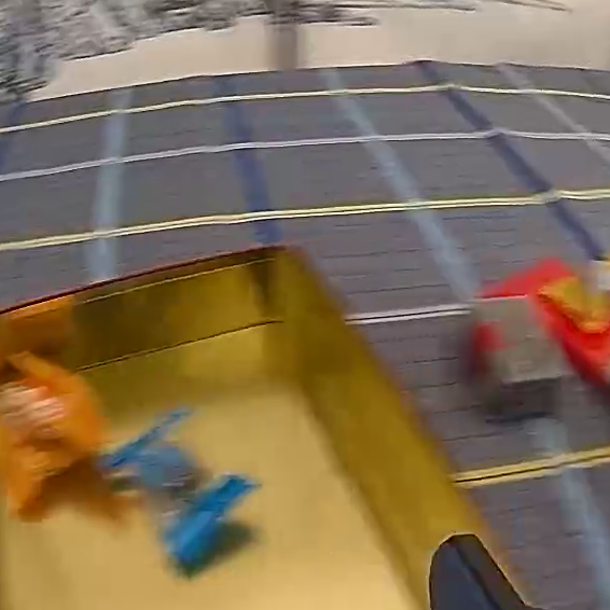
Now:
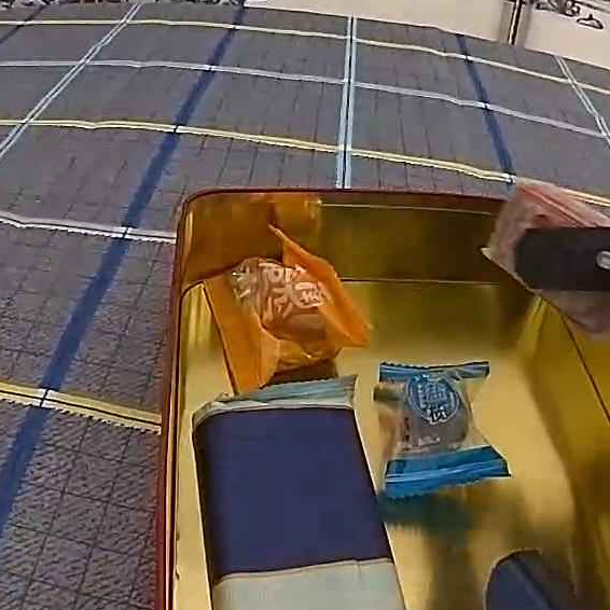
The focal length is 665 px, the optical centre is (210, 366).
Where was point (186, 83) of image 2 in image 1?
out of view
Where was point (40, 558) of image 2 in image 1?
out of view
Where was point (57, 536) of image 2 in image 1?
out of view
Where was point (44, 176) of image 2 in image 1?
out of view
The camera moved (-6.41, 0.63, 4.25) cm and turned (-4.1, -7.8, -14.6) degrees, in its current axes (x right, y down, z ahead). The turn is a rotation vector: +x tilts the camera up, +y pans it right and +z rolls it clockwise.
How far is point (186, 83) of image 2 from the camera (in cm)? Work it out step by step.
In image 1: out of view, so can't triangulate
Depth by eye ≈ 44.7 cm
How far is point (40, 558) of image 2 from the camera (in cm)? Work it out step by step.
In image 1: out of view, so can't triangulate
Depth by eye ≈ 20.5 cm
